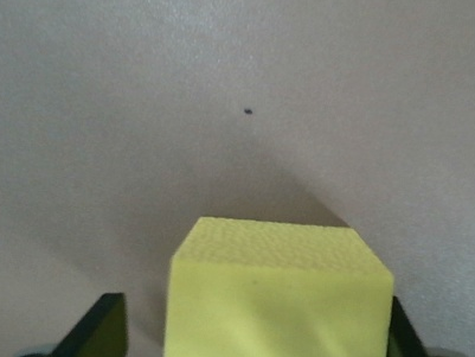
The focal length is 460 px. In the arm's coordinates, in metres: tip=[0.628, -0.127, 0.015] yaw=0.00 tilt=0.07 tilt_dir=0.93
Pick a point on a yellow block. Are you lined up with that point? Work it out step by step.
Yellow block: pixel (275, 320)
Where the gripper would land: (249, 328)
Offset right in the image ≈ 0.008 m
Offset up in the image ≈ 0.019 m
Image right, in the arm's axes = (cos(yaw), sin(yaw)) = (cos(0.00), sin(0.00)) = (1.000, 0.000)
Image up, in the arm's axes = (-sin(yaw), cos(yaw)) = (0.000, 1.000)
Move = offset right * image right + offset up * image up = 0.008 * (1.000, 0.000) + 0.019 * (0.000, 1.000) = (0.008, 0.019) m
New position = tip + move = (0.628, -0.127) + (0.008, 0.019) = (0.636, -0.108) m
Distance to move = sqrt(0.008^2 + 0.019^2) = 0.021 m
Lined up (within 0.02 m)? 0.021 >= 0.02, so no
